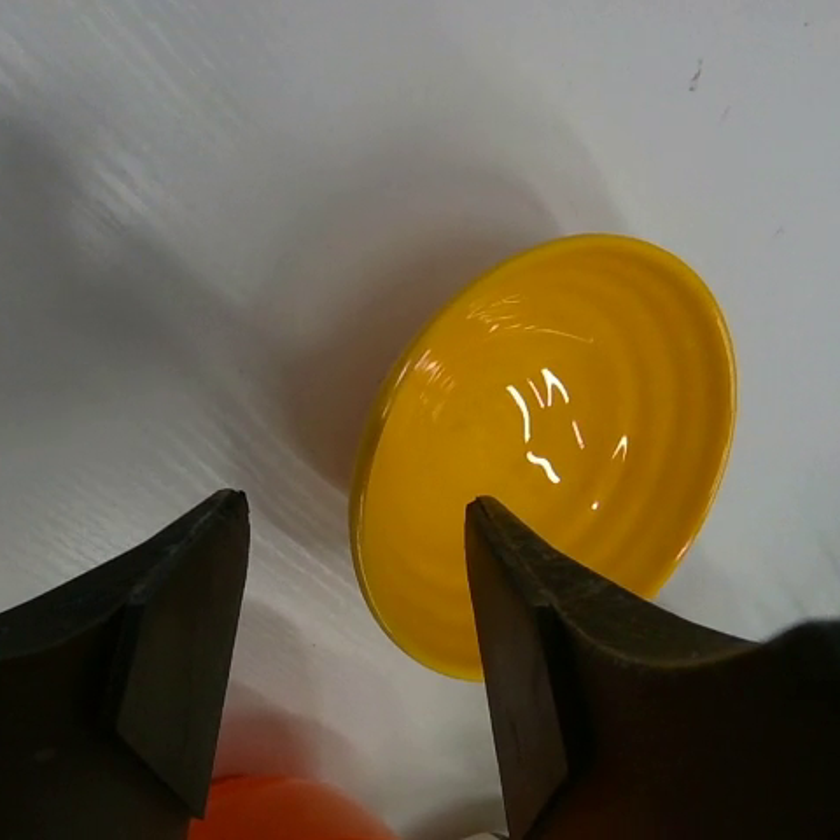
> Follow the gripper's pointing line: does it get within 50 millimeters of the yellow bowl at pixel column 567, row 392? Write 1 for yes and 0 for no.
0
